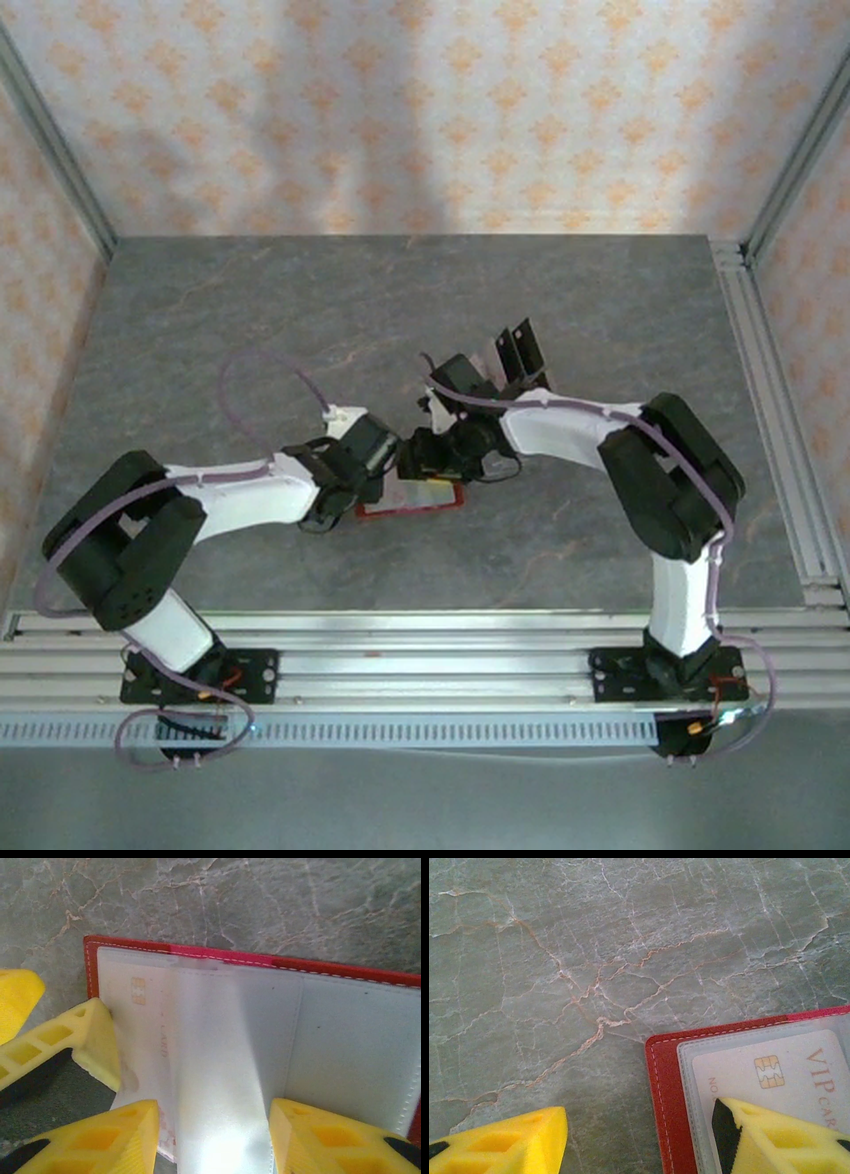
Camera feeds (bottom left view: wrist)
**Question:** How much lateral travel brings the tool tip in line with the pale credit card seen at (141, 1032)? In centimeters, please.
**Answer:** left 3.3cm

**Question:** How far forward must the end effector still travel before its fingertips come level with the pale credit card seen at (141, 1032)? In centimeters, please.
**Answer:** 3.3cm

